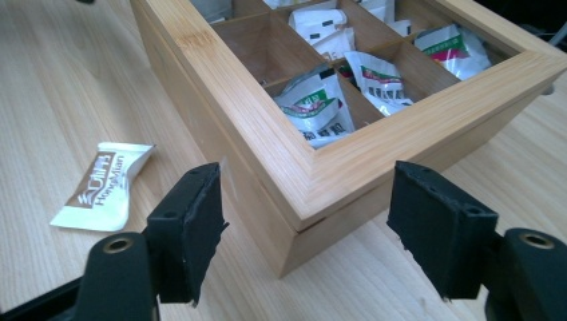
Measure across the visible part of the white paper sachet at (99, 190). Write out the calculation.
True size ≈ 6.2 cm
Opposite edges: (86, 227), (117, 143)
Size in the image = sqrt((117 - 86)^2 + (227 - 143)^2) = 90 px
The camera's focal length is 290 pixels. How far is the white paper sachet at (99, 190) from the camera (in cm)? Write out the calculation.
Distance from the camera = focal length * true size / size in the image = 290 * 6.2 / 90 = 20.0 cm
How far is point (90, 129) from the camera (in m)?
0.23
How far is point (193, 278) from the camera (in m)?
0.07
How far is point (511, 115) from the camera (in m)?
0.22
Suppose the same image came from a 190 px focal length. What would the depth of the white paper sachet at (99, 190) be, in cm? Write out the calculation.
Distance from the camera = focal length * true size / size in the image = 190 * 6.2 / 90 = 13.1 cm
